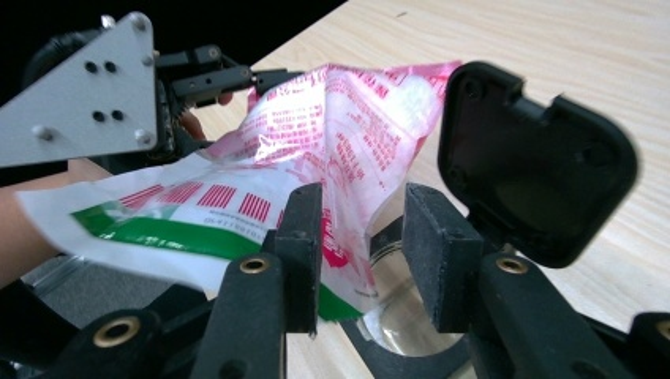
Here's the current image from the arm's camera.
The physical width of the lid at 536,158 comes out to 7.1 centimeters.
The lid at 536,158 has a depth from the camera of 12.1 centimeters.
